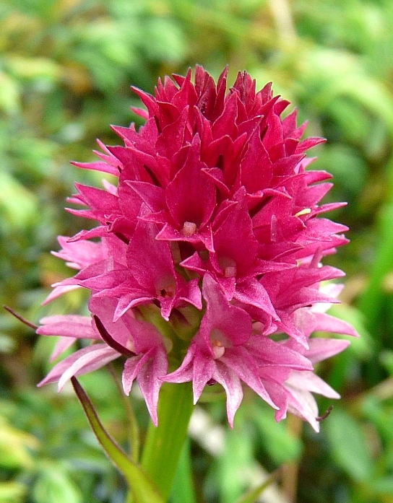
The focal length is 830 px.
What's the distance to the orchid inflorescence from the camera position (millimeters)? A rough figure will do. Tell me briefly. I'd say 62mm.
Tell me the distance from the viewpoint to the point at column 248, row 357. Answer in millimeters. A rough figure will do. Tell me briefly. Somewhere near 61mm.
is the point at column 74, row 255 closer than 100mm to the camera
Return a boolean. true
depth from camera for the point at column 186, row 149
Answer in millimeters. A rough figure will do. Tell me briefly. Looks like 59mm.
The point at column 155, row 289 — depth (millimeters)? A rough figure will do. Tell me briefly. It's 60mm away.
